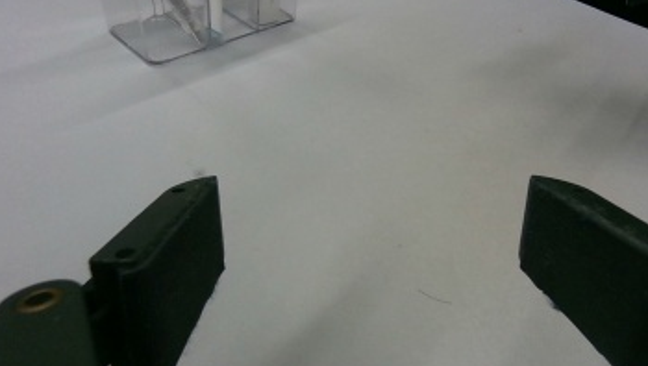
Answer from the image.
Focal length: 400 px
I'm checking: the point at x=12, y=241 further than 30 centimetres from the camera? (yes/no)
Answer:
No
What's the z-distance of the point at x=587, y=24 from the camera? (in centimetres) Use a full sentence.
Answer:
The point at x=587, y=24 has a depth from the camera of 41.7 centimetres.
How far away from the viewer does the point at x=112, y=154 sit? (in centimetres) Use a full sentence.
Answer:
The photo places the point at x=112, y=154 at a depth of 20.0 centimetres.
